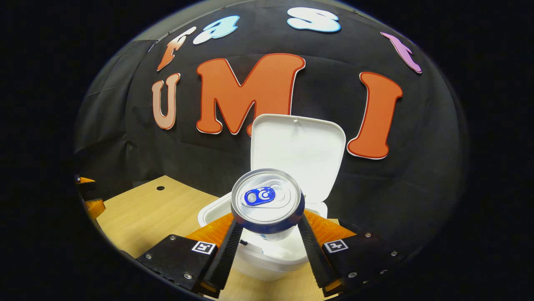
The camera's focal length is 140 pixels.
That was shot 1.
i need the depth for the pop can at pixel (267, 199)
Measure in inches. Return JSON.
{"result_in": 4.0}

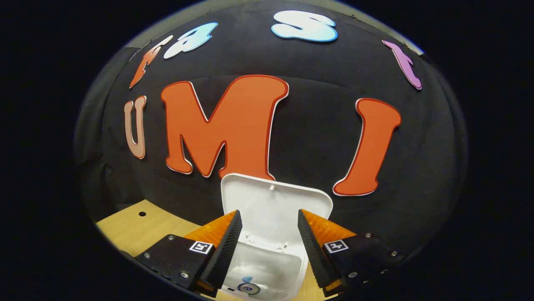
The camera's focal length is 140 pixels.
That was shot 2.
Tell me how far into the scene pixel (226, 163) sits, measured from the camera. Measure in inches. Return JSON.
{"result_in": 11.6}

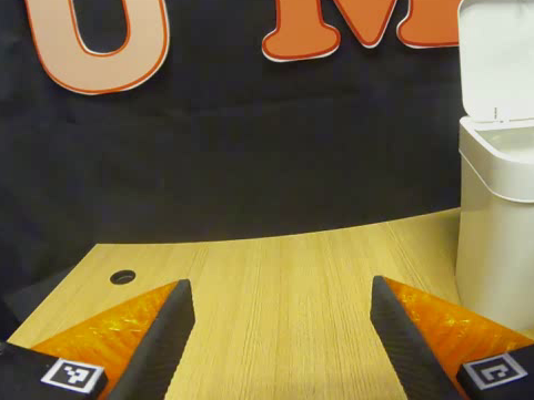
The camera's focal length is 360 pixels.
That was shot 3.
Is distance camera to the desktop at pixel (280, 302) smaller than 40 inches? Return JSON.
{"result": true}

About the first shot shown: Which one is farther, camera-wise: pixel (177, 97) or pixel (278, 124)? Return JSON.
{"result": "pixel (177, 97)"}

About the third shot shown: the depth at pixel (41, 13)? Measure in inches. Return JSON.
{"result_in": 16.8}

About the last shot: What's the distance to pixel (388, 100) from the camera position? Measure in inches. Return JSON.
{"result_in": 20.5}

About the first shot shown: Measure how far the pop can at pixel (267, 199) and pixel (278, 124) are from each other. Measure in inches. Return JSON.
{"result_in": 6.9}

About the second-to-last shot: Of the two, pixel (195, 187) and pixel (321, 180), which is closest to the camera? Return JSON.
{"result": "pixel (321, 180)"}

